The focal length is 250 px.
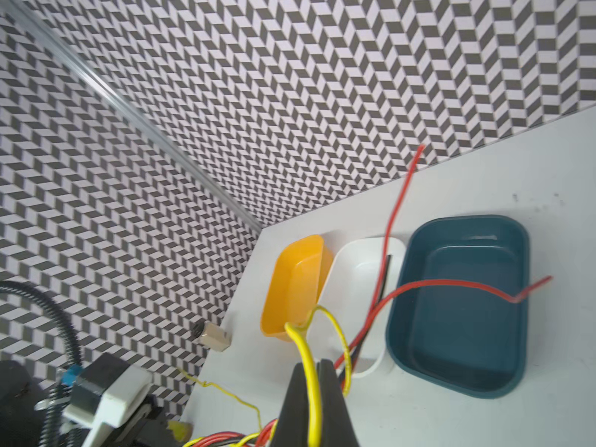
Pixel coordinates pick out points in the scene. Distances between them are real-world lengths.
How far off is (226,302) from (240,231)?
10.54 inches

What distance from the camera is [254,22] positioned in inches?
20.58

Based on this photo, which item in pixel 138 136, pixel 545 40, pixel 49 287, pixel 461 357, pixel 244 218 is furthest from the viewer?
pixel 244 218

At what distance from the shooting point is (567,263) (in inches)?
13.08

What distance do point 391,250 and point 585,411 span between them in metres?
0.312

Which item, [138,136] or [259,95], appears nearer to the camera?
[259,95]

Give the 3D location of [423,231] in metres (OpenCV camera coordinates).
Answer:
(0.232, 0.014, 0.454)

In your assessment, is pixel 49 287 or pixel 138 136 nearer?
pixel 49 287

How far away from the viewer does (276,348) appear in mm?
624

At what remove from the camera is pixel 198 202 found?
0.922m

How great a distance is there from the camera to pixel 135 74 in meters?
0.714

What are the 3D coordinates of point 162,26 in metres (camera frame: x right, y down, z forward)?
(-0.306, -0.420, 0.586)

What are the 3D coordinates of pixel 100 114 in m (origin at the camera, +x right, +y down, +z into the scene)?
(-0.583, -0.301, 0.760)

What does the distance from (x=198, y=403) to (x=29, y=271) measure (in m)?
0.527

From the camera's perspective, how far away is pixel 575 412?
0.833ft

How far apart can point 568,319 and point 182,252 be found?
90.1 centimetres

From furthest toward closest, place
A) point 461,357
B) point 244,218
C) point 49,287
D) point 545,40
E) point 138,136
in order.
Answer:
point 244,218 → point 138,136 → point 49,287 → point 545,40 → point 461,357

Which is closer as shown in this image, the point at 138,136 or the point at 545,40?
the point at 545,40

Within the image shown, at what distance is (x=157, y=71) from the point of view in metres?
0.682

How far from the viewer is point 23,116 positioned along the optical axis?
2.100 ft

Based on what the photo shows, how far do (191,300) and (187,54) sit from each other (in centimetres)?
65.8

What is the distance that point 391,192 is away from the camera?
2.203 feet

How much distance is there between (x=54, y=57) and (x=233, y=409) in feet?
3.290
